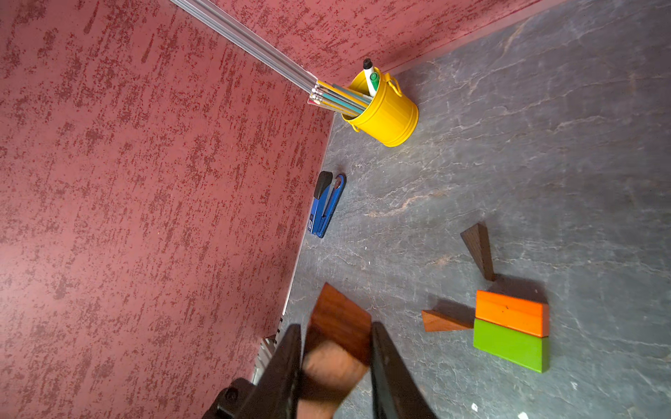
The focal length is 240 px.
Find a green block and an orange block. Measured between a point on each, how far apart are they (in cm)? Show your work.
Green block: pixel (525, 350), depth ≈ 23.4 cm
Orange block: pixel (520, 315), depth ≈ 24.3 cm
Difference across the image ≈ 2.9 cm
Depth difference = 24.3 - 23.4 = 0.9 cm
Total distance = √(difference across the image² + depth difference²) = √(2.9² + 0.9²) = 3.0 cm
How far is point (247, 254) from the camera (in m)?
0.661
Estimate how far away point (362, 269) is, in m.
0.467
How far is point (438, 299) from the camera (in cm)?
34.0
